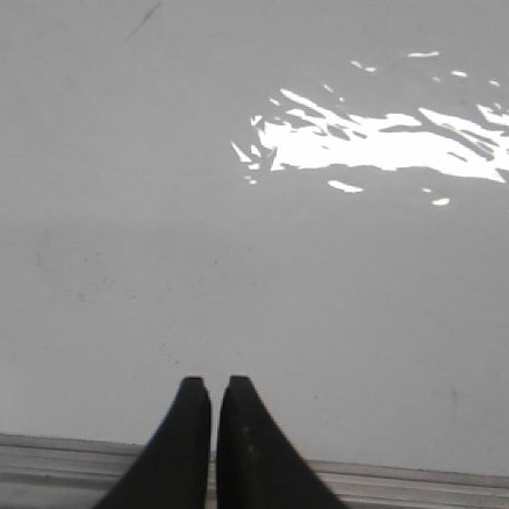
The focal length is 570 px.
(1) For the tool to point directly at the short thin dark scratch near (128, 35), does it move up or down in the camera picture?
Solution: up
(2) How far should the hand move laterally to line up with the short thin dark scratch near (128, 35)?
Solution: 2.7 cm left
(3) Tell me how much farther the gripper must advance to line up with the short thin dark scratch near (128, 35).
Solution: roughly 10.4 cm
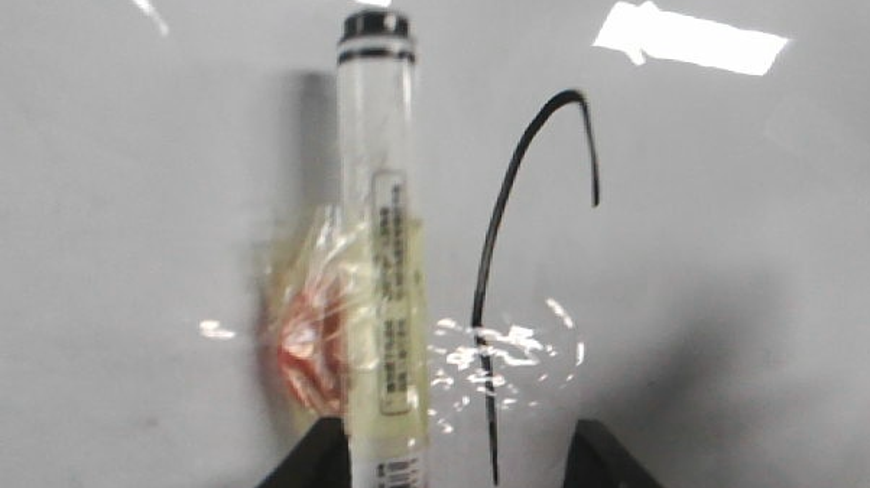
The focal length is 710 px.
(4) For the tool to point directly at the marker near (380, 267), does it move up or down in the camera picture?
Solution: up
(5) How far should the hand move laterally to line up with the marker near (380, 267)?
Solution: 1.3 cm left
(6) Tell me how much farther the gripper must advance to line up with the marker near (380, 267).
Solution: roughly 1.2 cm
